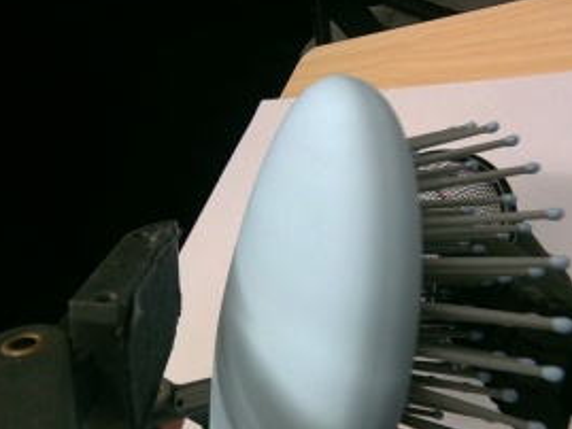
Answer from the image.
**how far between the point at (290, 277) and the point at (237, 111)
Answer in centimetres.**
Roughly 134.4 centimetres.

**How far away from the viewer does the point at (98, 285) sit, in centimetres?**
Around 7.7 centimetres.

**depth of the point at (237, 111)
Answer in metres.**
It's 1.377 metres away.

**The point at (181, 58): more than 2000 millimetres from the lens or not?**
no

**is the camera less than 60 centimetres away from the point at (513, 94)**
yes

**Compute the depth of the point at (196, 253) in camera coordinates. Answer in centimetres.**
52.4 centimetres.

